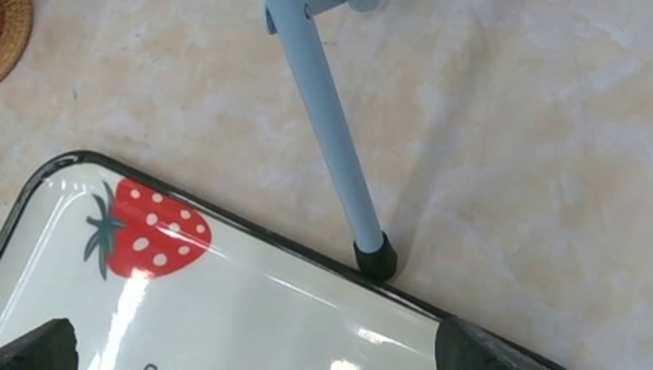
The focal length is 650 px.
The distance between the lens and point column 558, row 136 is 33 cm.
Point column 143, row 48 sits 42 cm from the camera.
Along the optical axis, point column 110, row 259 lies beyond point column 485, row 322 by 6 cm.
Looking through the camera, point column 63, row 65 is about 43 cm away.
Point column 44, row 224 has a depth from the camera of 39 cm.
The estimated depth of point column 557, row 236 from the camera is 32 cm.
